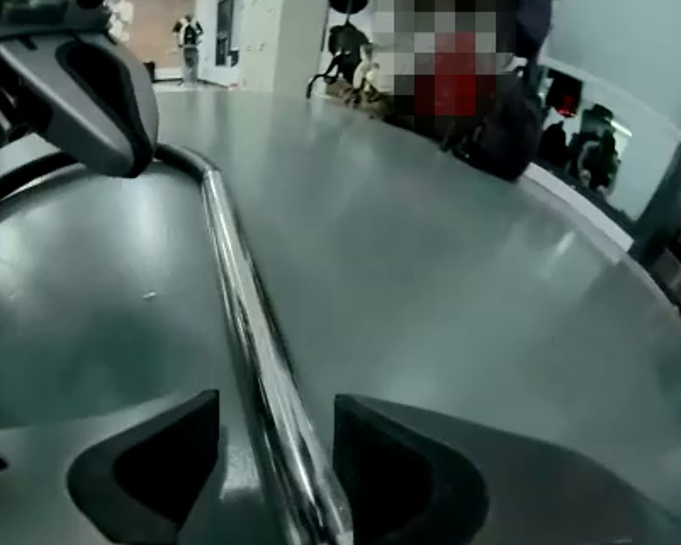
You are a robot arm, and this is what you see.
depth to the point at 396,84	118 centimeters
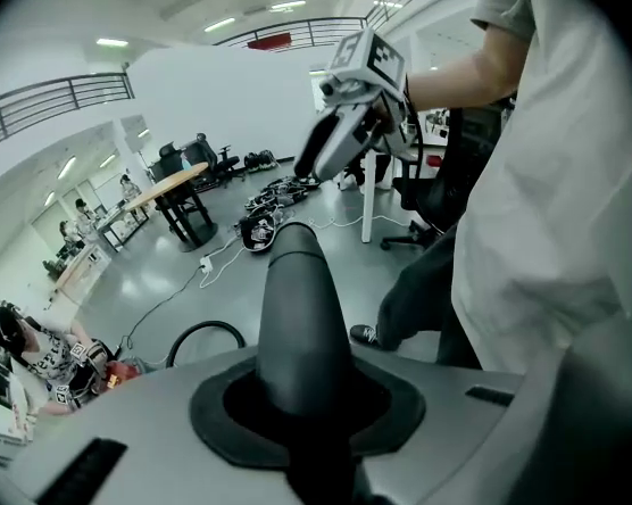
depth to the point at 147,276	143 centimeters
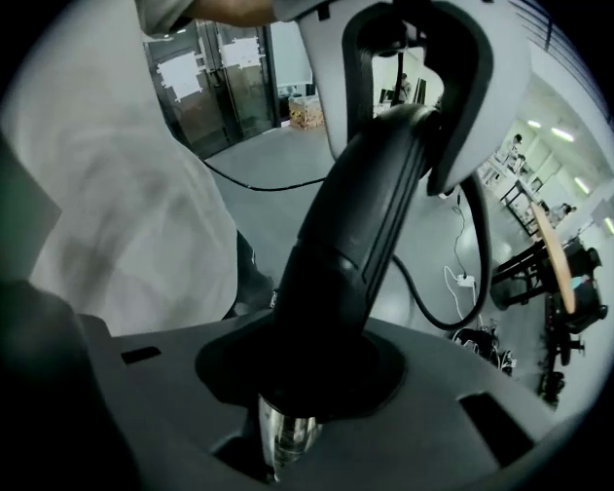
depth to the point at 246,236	117 centimeters
